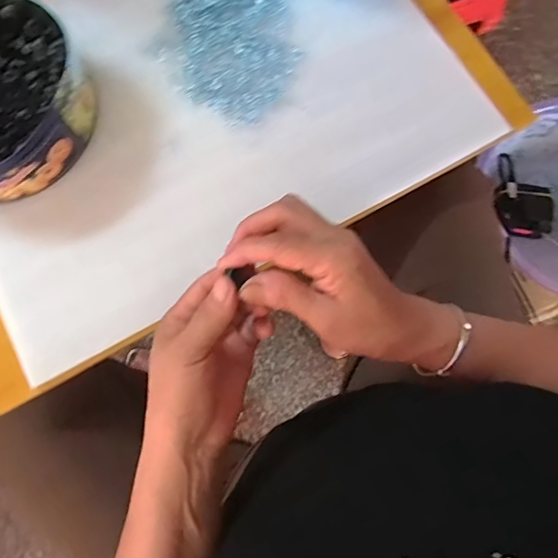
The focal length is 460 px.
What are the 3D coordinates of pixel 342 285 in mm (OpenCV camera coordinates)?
(37, 2, 285)

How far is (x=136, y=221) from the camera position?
443mm

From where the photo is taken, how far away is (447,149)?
46.7 cm

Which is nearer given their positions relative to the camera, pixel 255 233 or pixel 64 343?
pixel 255 233

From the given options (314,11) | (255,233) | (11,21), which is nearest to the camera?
(255,233)

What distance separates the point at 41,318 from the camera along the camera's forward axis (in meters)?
0.420

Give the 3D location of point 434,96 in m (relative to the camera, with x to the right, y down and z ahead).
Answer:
(0.156, -0.188, 0.467)

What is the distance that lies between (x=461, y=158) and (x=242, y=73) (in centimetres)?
23.5

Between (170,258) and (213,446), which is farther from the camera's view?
(170,258)

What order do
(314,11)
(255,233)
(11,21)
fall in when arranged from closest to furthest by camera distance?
(255,233) → (11,21) → (314,11)

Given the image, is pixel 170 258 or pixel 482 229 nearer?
pixel 170 258

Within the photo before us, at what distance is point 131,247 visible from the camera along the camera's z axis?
44.2 centimetres

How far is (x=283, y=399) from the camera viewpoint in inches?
36.34

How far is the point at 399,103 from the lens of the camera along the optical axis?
46.7cm

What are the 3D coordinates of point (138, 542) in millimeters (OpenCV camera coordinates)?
(-90, 163, 306)

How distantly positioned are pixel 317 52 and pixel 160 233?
0.254 m

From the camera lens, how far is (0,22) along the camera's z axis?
1.328 ft

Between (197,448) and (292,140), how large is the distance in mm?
296

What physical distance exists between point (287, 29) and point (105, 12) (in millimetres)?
200

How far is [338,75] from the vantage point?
473 millimetres

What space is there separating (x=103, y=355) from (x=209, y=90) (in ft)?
0.911

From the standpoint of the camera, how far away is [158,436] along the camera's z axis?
30.5 cm

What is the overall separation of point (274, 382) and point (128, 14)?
2.241 feet
